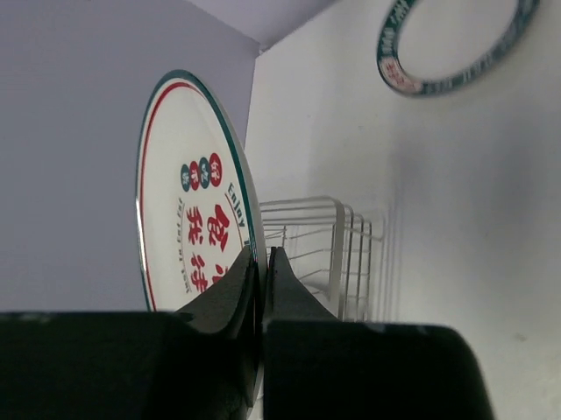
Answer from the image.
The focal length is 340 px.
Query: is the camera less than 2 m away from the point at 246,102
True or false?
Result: True.
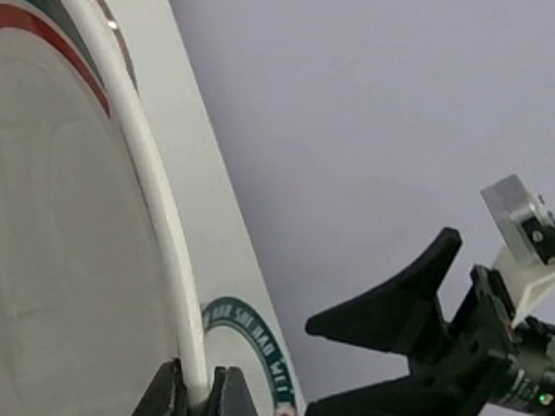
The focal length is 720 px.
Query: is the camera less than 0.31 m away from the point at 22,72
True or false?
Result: True.
